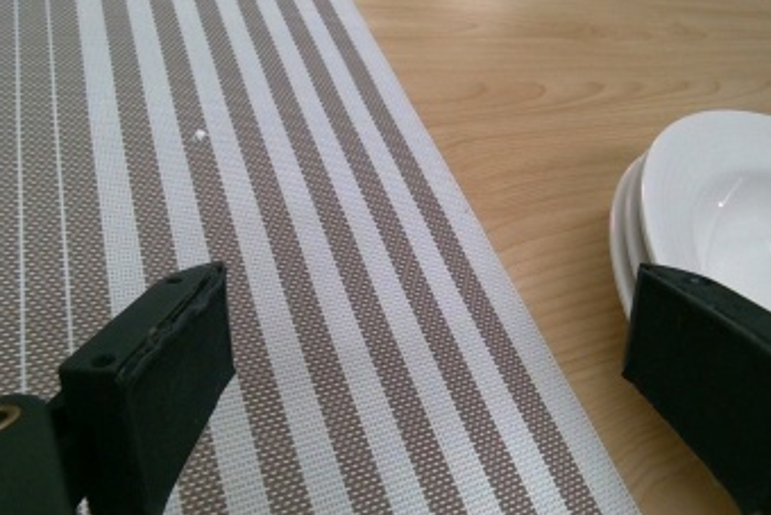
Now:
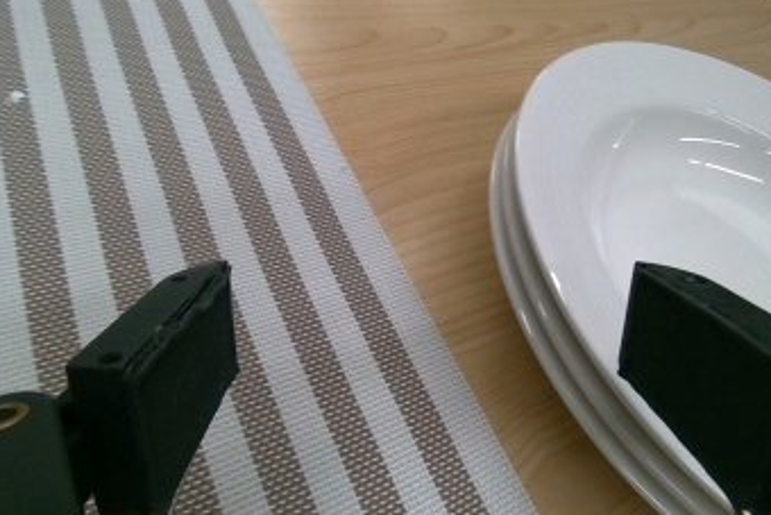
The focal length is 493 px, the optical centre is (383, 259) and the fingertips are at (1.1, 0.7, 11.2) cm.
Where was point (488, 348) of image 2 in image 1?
[600, 378]
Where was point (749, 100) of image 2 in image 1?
out of view
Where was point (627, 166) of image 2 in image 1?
[730, 224]
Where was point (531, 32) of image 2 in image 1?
[620, 89]
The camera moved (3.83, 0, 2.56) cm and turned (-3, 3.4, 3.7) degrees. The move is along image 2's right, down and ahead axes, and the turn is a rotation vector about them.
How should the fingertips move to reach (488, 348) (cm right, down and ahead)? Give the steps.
Match in image 1: (600, 378)
Lens distortion: small
With the camera's turn undone = (600, 378) rotated by (3, -3.4, -3.7) degrees = (570, 336)
Disparity in x = 570 - 488 = 82 px
Pixels from centre = 570 - 383 = 187 px
Depth = (focal length × move right - pixels from centre × move ahead) / disparity = (493 × 3.83 - 187 × 2.56) / 82 = (1888.19 - 478.72) / 82 = 1409.47 / 82 = 17.2 cm
Right of the camera = (x - centre x) × depth / focal length = (488 - 383) × 17.2 / 493 = 3.7 cm
Down from the camera = (y - centre y) × depth / focal length = (348 - 259) × 17.2 / 493 = 3.1 cm
Offset = (right, down, depth) - fingertips = (3.7, 3.1, 17.2) - (1.1, 0.7, 11.2) = (2.6, 2.4, 6.0) cm
If I closed now, would that point be between the fingertips? no
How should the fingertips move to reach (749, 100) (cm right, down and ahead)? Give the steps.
Match in image 1: out of view, so can't triangulate
Estimated depth ≈ 21.6 cm
Right of the camera ≈ 16.3 cm
Down from the camera ≈ -7.1 cm
Offset = (right, down, depth) - fingertips = (16.3, -7.1, 21.6) - (1.1, 0.7, 11.2) = (15.2, -7.8, 10.4) cm
If I closed now, would that point be between the fingertips? no
